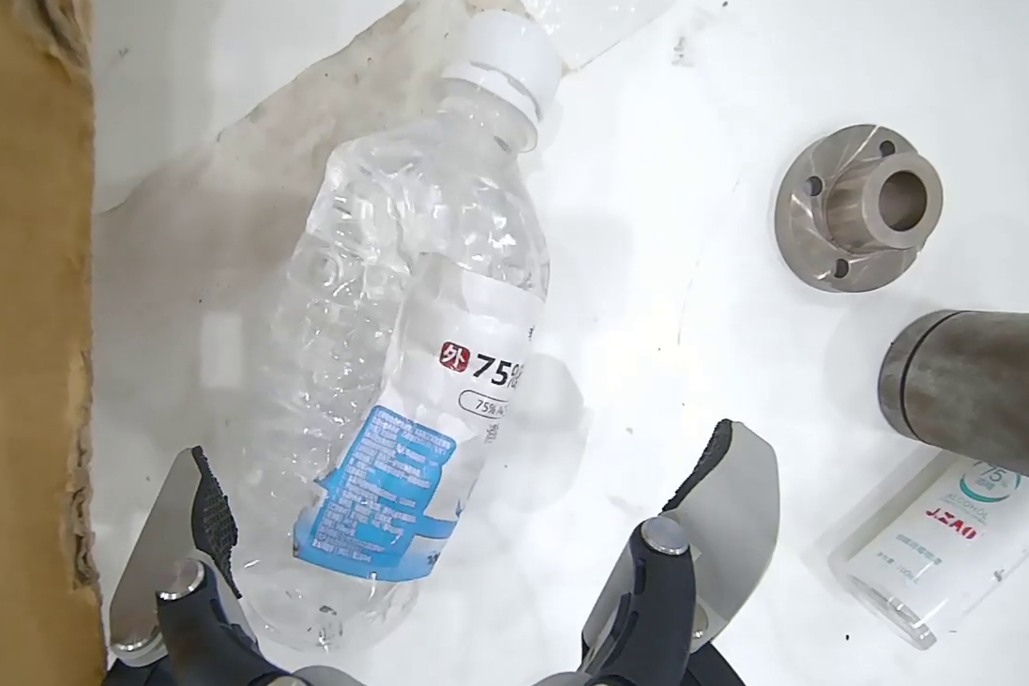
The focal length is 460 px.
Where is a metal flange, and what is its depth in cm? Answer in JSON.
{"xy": [862, 213], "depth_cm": 13.3}
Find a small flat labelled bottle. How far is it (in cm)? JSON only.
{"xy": [945, 536], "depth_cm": 15.2}
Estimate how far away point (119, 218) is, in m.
0.158
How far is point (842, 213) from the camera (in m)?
0.139
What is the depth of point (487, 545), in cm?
18.5
